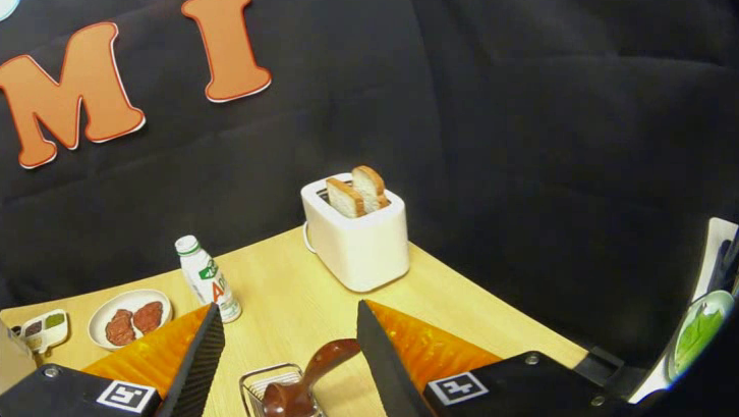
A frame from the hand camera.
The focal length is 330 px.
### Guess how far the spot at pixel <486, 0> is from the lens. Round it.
60 cm

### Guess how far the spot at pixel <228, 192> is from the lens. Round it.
75 cm

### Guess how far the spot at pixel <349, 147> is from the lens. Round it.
87 cm

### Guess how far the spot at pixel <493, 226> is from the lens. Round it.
90 cm

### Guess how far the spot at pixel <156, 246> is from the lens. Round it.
70 cm

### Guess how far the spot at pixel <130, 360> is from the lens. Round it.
8 cm

